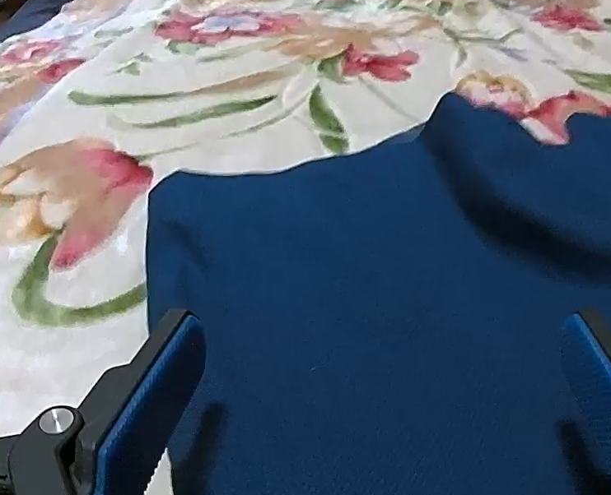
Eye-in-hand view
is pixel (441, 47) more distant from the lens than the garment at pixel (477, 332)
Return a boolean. True
